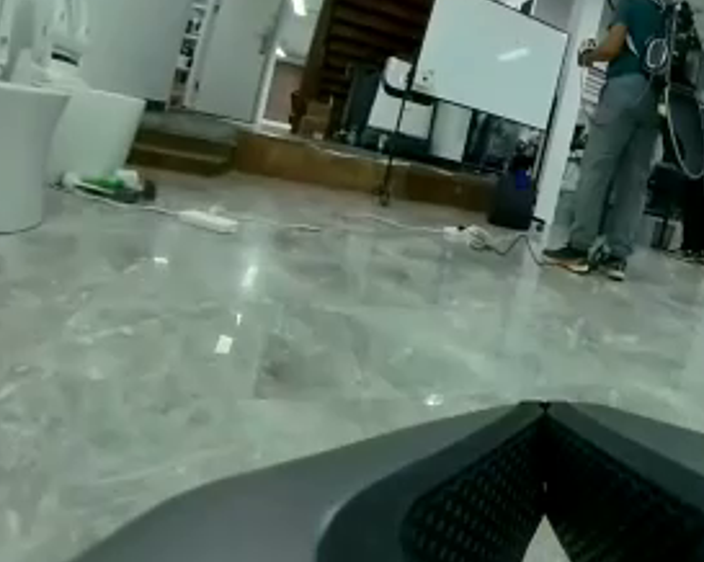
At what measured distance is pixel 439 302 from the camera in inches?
44.13

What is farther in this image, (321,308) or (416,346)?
(321,308)

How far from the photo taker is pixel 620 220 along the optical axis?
4.980 ft

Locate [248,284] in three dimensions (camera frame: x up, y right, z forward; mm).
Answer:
(-12, -265, 1090)

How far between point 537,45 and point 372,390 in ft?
9.715

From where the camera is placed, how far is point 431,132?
3819 millimetres

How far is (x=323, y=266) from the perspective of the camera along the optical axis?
1301mm

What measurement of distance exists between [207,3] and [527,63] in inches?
149.49

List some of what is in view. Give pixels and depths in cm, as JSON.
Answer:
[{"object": "whiteboard", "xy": [493, 60], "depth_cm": 248.6}]

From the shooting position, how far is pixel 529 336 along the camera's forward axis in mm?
940

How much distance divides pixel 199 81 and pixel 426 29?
3.073m

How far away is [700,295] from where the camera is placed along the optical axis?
1.453 metres

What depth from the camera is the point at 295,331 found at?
0.887 metres

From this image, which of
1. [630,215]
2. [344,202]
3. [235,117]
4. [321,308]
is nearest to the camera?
[321,308]

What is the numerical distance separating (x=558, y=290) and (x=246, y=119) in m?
4.166

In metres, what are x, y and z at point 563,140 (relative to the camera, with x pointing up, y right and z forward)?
(1.220, 1.734, 2.838)

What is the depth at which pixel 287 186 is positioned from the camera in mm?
2741

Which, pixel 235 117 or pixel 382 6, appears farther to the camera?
pixel 235 117
